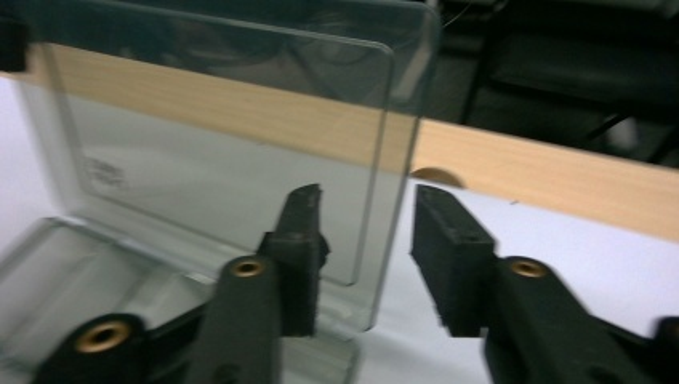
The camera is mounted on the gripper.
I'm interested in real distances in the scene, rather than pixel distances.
How long would a straight line from the point at (x=676, y=236) to the point at (x=548, y=40) be? Roughly is fine.
=> 71 cm.
What depth would a depth sensor at the camera report for the point at (x=609, y=128)? Roughly is fine.
=> 119 cm.
Checking: how far is the point at (x=676, y=236) from my camera right now? Roughly is fine.
=> 25 cm.
the depth at the point at (x=590, y=204)? Roughly is fine.
=> 27 cm.
Which is closest to the camera between the point at (x=545, y=76) and the point at (x=606, y=130)?
=> The point at (x=545, y=76).
